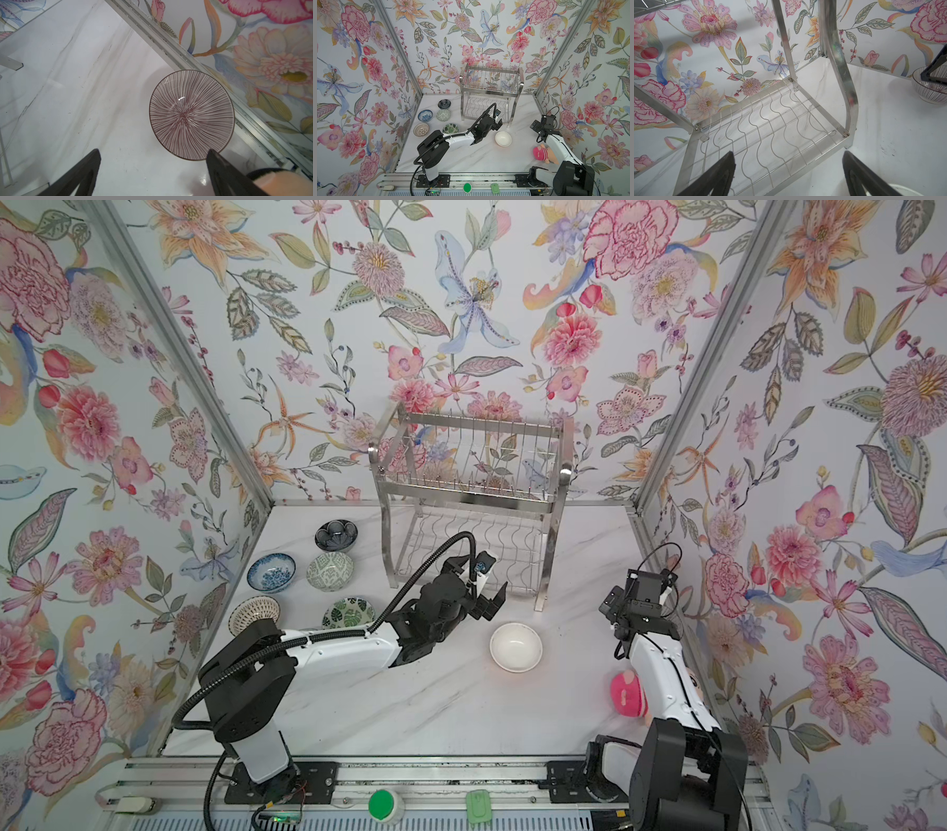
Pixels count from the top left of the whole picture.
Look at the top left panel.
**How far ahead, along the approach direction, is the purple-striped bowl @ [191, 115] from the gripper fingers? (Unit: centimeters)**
8.8 cm

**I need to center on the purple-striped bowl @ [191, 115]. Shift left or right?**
Right

